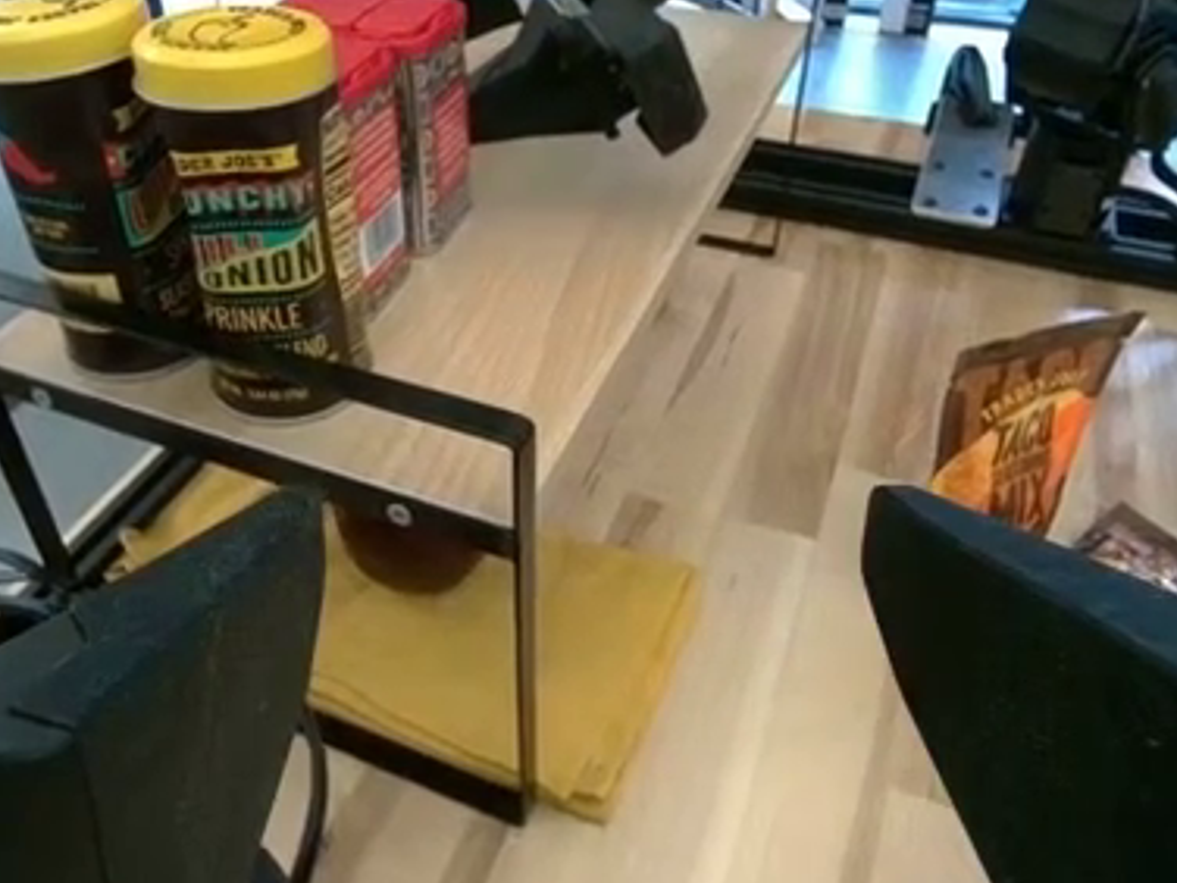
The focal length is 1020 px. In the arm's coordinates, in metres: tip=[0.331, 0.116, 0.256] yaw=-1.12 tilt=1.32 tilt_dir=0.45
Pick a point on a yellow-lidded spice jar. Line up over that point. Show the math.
Yellow-lidded spice jar: at (236, 64)
Where the gripper would land: below the picture
Error right in the picture ≈ -0.068 m
Error up in the picture ≈ 0.157 m
Picture right, in the arm's axes = (cos(yaw), sin(yaw)) = (cos(-1.12), sin(-1.12)) = (0.436, -0.900)
Picture up, in the arm's axes = (-sin(yaw), cos(yaw)) = (0.900, 0.436)
Move = error right · picture right + error up · picture up = -0.068 · (0.436, -0.900) + 0.157 · (0.900, 0.436) = (0.112, 0.130) m
New position = tip + move = (0.331, 0.116) + (0.112, 0.130) = (0.443, 0.246) m
Length of the move = √(0.112² + 0.130²) = 0.172 m
Already lined up (within 0.02 m)? 0.172 ≥ 0.02, so no
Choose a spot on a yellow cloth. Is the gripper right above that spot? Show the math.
Yellow cloth: at (408, 677)
Where the gripper would land: below the picture
Error right in the picture ≈ -0.047 m
Error up in the picture ≈ 0.178 m
Picture right, in the arm's axes = (cos(yaw), sin(yaw)) = (cos(-1.12), sin(-1.12)) = (0.436, -0.900)
Picture up, in the arm's axes = (-sin(yaw), cos(yaw)) = (0.900, 0.436)
Move = error right · picture right + error up · picture up = -0.047 · (0.436, -0.900) + 0.178 · (0.900, 0.436) = (0.140, 0.120) m
New position = tip + move = (0.331, 0.116) + (0.140, 0.120) = (0.471, 0.236) m
Length of the move = √(0.140² + 0.120²) = 0.184 m
Lined up (within 0.02 m)? 0.184 ≥ 0.02, so no
